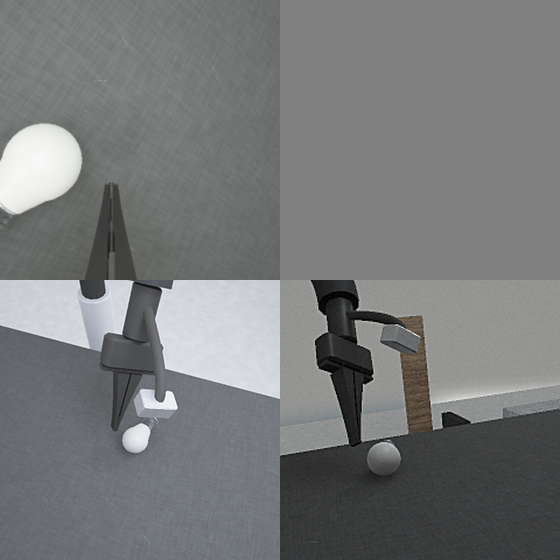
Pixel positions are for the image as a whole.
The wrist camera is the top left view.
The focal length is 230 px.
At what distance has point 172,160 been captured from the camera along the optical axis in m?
0.223

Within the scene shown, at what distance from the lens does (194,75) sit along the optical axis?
0.224 m

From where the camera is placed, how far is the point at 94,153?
18.2 cm

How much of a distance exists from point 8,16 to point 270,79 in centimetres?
27.9

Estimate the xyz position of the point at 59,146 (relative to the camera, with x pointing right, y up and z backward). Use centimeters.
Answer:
(-4.5, -0.3, -12.6)

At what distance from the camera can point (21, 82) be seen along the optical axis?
0.148 m

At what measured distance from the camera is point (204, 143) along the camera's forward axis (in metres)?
0.240

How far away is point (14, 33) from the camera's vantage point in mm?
141

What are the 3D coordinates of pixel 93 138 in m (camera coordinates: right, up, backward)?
(-0.037, 0.002, -0.180)

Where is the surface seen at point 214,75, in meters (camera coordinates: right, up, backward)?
(0.074, 0.067, -0.236)

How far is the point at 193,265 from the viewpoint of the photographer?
0.252m

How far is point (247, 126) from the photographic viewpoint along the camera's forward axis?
0.887ft

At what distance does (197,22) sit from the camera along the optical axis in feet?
0.712
